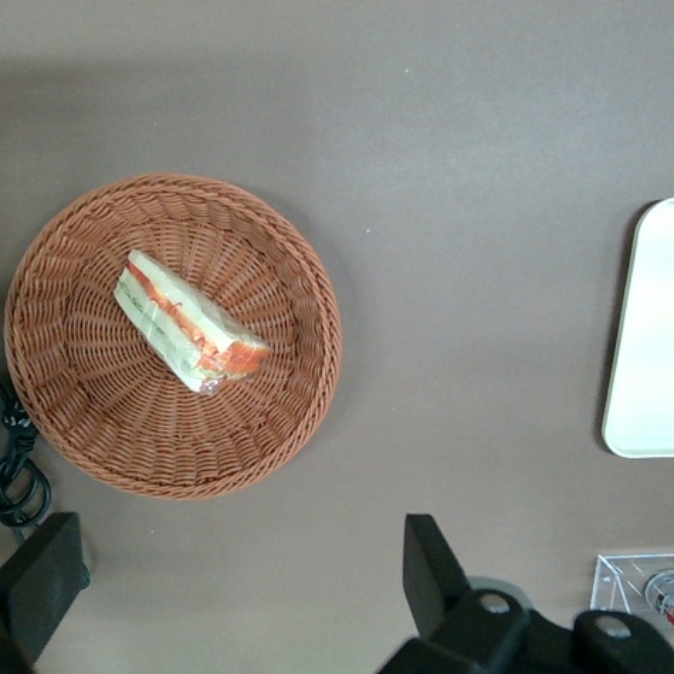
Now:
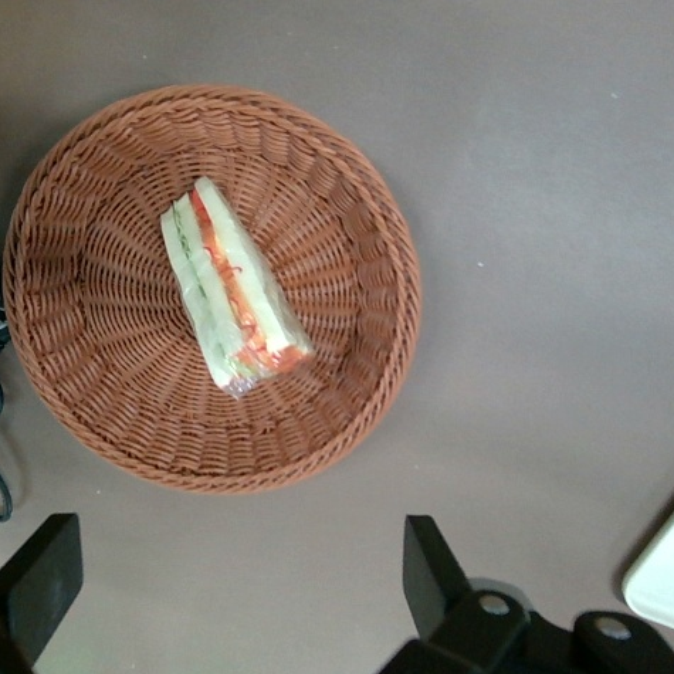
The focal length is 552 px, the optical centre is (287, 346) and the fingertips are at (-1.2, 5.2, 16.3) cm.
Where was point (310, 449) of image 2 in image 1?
[296, 423]
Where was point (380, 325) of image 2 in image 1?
[308, 306]
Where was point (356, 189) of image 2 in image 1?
[244, 213]
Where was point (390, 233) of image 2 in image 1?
[282, 234]
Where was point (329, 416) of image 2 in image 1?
[302, 392]
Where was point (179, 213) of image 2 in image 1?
[125, 283]
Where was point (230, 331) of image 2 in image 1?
[187, 347]
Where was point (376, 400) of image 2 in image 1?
[328, 364]
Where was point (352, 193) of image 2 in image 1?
[243, 218]
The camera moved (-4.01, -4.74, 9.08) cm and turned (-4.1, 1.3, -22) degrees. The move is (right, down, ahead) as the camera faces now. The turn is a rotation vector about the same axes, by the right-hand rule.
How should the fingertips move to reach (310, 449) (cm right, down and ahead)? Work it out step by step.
In image 1: (296, 423)
Lens distortion: small
Corrected for the turn = (296, 423) rotated by (4.1, -1.3, 22) degrees = (262, 379)
Parallax in y = 379 - 449 = -70 px
Pixels from centre = 379 - 346 = 33 px
Depth = (focal length * move down - pixels from centre * move ahead) / parallax = (552 * (-4.74) - 33 * 9.08) / (-70) = (-2616.48 - 299.64) / (-70) = -2916.12 / (-70) = 41.7 cm
Right of the camera = (x - centre x) * depth / focal length = (310 - 287) * 41.7 / 552 = 1.7 cm
Down from the camera = (y - centre y) * depth / focal length = (449 - 346) * 41.7 / 552 = 7.8 cm
Offset = (right, down, depth) - fingertips = (1.7, 7.8, 41.7) - (-1.2, 5.2, 16.3) = (2.9, 2.6, 25.4) cm
Would closing now pinch that exact spot? no
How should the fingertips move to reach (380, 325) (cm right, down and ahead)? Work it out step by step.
In image 1: (308, 306)
Lens distortion: small
Corrected for the turn = (308, 306) rotated by (4.1, -1.3, 22) degrees = (317, 276)
Parallax in x = 317 - 380 = -63 px
Pixels from centre = 317 - 287 = 30 px
Depth = (focal length * move right - pixels from centre * move ahead) / parallax = (552 * (-4.01) - 30 * 9.08) / (-63) = (-2213.52 - 272.4) / (-63) = -2485.92 / (-63) = 39.5 cm
Right of the camera = (x - centre x) * depth / focal length = (380 - 287) * 39.5 / 552 = 6.7 cm
Down from the camera = (y - centre y) * depth / focal length = (325 - 346) * 39.5 / 552 = -1.5 cm
Offset = (right, down, depth) - fingertips = (6.7, -1.5, 39.5) - (-1.2, 5.2, 16.3) = (7.9, -6.7, 23.2) cm
Would closing now pinch that exact spot? no
